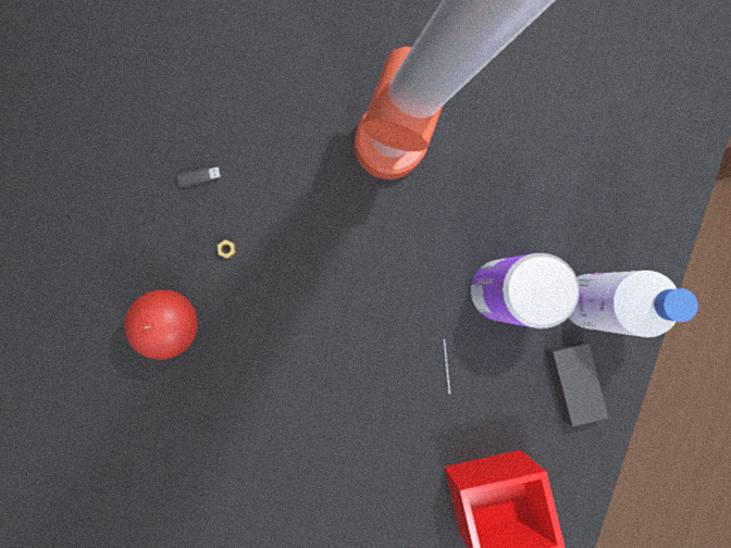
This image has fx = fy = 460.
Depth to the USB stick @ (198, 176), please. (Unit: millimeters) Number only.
539
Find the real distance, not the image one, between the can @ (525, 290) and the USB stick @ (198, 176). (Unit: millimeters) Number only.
390
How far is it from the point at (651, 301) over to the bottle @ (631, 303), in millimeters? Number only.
17
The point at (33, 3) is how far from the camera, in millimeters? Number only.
538
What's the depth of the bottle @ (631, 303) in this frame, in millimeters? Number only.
473
